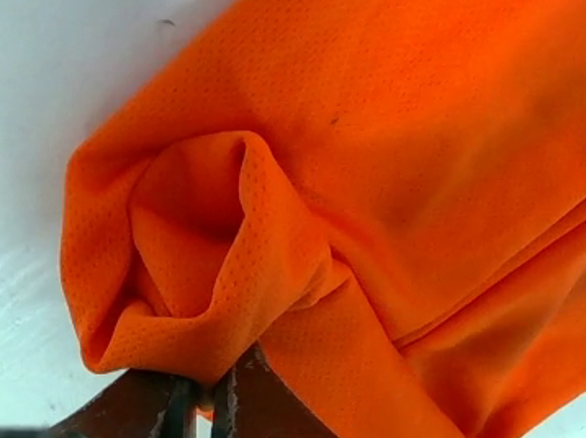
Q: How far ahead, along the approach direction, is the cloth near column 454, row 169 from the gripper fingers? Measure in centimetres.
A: ~3.1 centimeters
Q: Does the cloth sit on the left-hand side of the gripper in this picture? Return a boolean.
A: false
